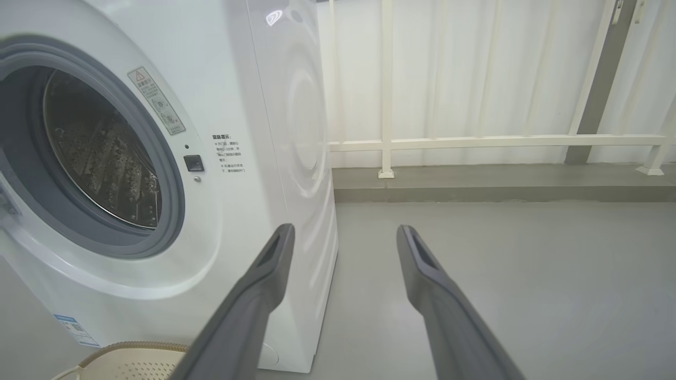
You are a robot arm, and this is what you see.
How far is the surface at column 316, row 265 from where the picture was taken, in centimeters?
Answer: 58 centimeters.
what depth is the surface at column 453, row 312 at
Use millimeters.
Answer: 69 millimeters.
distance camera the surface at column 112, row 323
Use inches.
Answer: 21 inches.
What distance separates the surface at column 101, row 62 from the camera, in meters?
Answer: 0.29 meters.
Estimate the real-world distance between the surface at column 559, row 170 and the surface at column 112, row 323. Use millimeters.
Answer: 1672 millimeters.
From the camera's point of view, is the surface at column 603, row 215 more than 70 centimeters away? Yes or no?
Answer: Yes.
